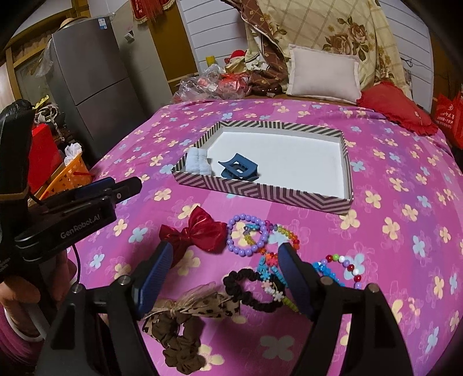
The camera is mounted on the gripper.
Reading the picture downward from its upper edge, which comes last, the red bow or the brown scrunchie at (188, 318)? The brown scrunchie.
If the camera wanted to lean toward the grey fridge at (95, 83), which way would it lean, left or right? Left.
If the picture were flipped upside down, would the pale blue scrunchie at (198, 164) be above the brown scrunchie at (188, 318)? No.
